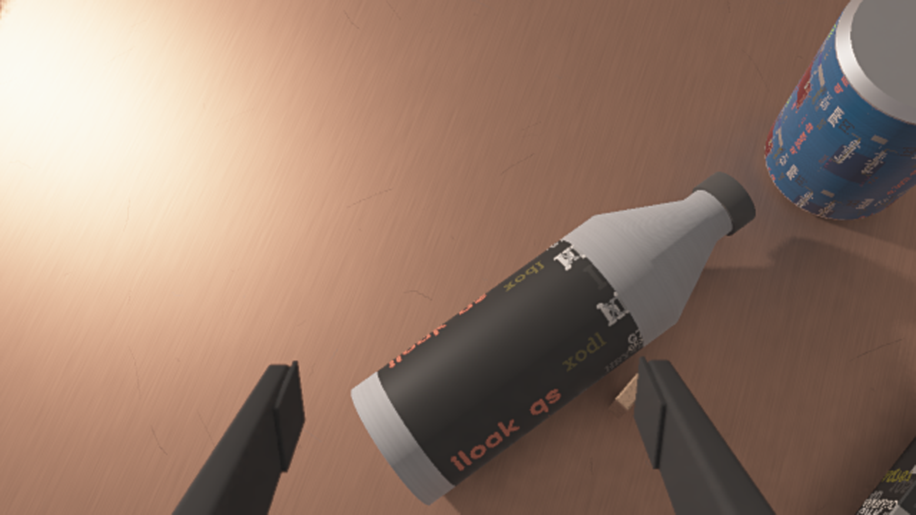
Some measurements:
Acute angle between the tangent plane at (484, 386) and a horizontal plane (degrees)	15°
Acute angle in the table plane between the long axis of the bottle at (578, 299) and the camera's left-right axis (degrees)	35°
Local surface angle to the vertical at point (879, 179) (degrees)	0°
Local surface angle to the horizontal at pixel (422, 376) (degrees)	21°
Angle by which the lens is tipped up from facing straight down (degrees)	19°
